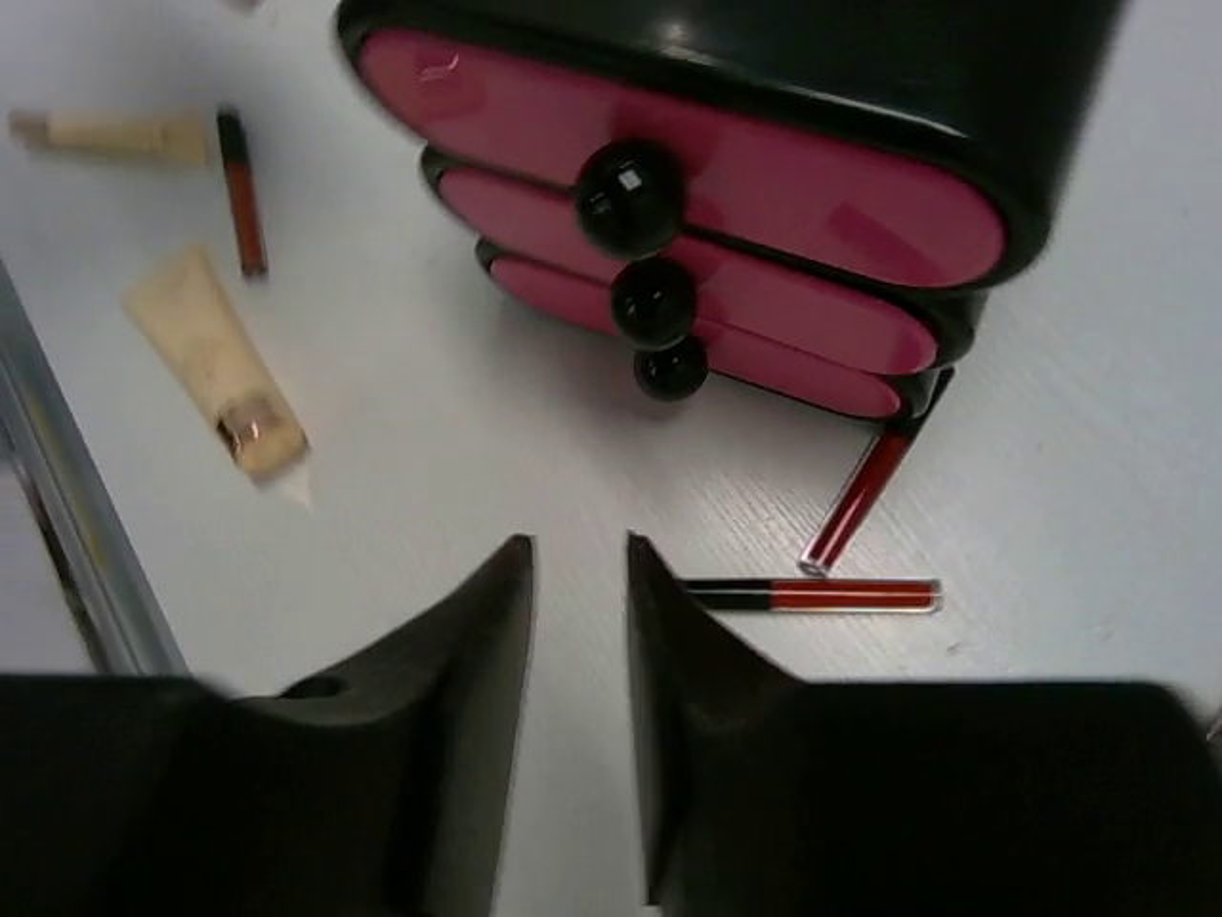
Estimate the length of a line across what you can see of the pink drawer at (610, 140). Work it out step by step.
Actual size: about 17.9 cm
Endpoints: (360, 71), (1002, 249)
Apparent size = sqrt((1002 - 360)^2 + (249 - 71)^2) = 666 px
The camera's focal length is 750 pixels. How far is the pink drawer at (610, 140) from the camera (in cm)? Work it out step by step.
Depth = focal length * actual size / apparent size = 750 * 17.9 / 666 = 20.2 cm
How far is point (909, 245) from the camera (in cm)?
18.7
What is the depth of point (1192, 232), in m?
0.32
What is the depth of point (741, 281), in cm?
23.9
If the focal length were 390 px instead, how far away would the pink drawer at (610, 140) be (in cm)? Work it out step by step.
Depth = focal length * actual size / apparent size = 390 * 17.9 / 666 = 10.5 cm
